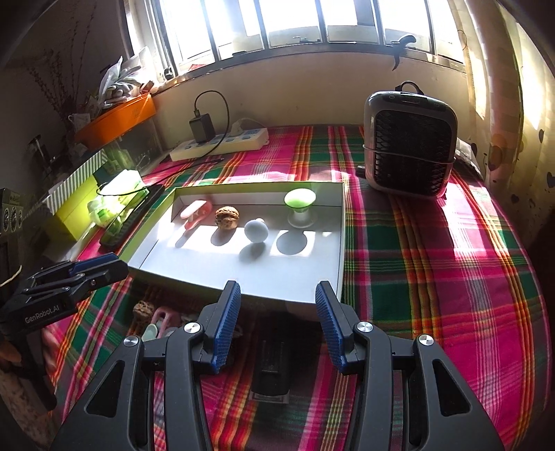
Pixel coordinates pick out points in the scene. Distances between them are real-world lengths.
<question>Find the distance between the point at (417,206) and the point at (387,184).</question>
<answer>5.0cm</answer>
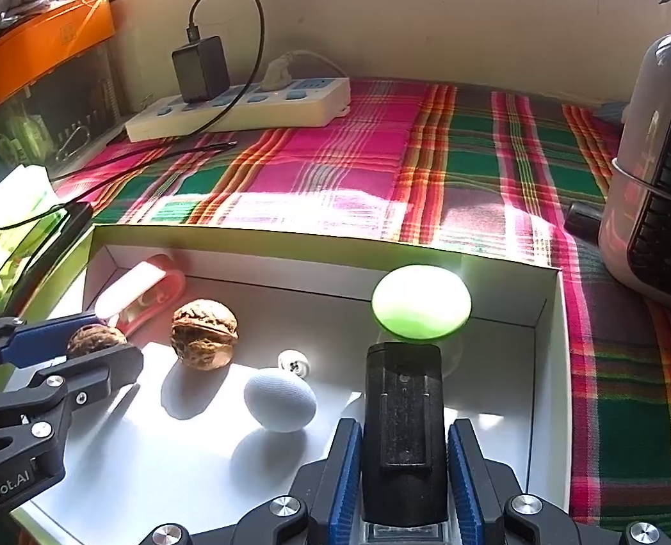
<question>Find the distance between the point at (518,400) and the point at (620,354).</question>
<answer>5.8cm</answer>
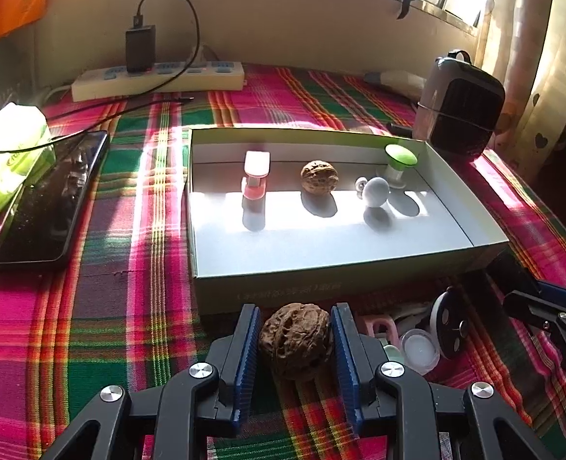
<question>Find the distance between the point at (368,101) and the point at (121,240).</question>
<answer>43.4cm</answer>
